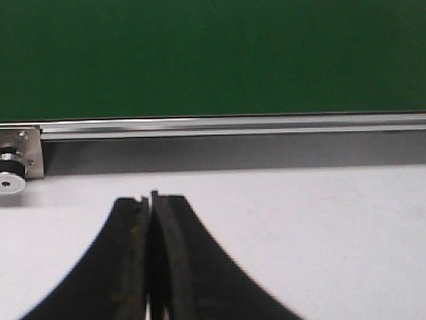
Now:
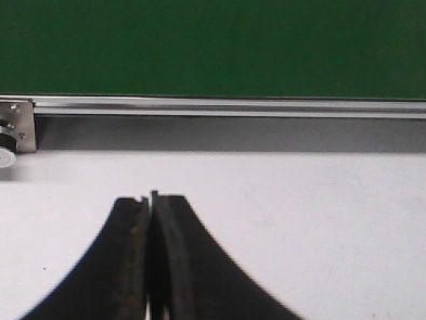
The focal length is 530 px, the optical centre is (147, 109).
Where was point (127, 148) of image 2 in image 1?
[133, 170]
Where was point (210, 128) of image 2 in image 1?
[213, 148]
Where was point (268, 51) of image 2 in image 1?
[264, 71]
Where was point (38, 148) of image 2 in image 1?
[46, 173]
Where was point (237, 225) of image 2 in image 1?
[243, 241]
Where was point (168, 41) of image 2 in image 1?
[168, 66]
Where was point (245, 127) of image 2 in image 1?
[247, 146]
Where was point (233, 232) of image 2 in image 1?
[239, 249]
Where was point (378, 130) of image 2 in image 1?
[377, 144]
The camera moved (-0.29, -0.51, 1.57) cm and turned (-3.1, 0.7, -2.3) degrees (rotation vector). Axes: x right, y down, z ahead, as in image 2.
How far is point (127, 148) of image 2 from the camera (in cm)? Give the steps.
Same point in image 1: (133, 170)
Lens distortion: small
Without the rotation = (133, 170) rotated by (3.1, -0.7, 2.3) degrees = (125, 140)
Parallax in y = 140 - 148 = -8 px, too small to triangulate
Estimated depth: about 42.8 cm
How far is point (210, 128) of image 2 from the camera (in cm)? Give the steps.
Same point in image 1: (213, 148)
Lens distortion: small
Without the rotation = (213, 148) rotated by (3.1, -0.7, 2.3) degrees = (205, 122)
Parallax in y = 122 - 128 = -6 px, too small to triangulate
Estimated depth: about 44.8 cm
